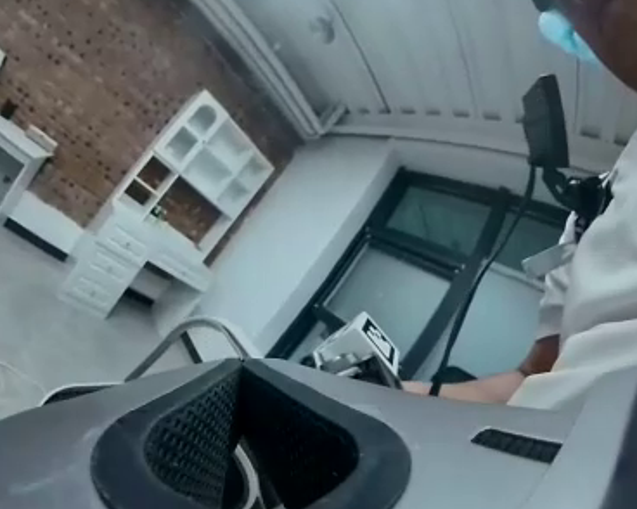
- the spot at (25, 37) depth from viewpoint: 71 cm.
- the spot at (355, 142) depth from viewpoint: 256 cm.
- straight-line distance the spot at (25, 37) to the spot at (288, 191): 272 cm.
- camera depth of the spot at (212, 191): 213 cm.
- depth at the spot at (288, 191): 265 cm.
